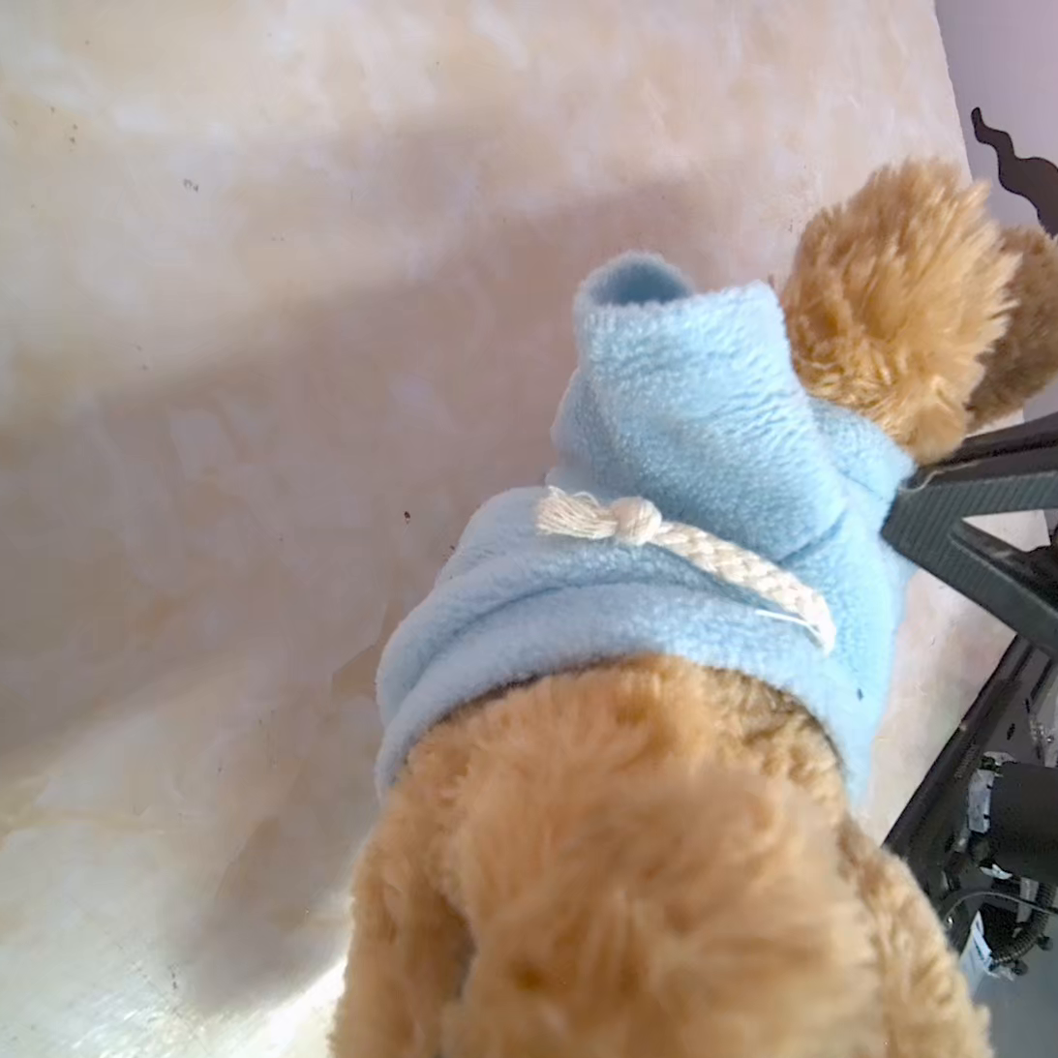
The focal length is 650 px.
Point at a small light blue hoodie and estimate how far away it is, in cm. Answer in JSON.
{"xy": [691, 425], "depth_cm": 10.5}
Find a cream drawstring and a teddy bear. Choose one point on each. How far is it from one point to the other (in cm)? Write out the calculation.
Cream drawstring: pixel (568, 514), depth ~ 11.1 cm
Teddy bear: pixel (639, 619), depth ~ 10.2 cm
Offset across the image ~ 1.9 cm
Depth offset = 11.1 - 10.2 = 0.9 cm
Straight-line distance = sqrt(offset across the image**2 + depth offset**2) = sqrt(1.9**2 + 0.9**2) = 2.1 cm
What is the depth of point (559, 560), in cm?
10.8
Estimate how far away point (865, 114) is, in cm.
39.7
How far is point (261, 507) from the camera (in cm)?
17.6
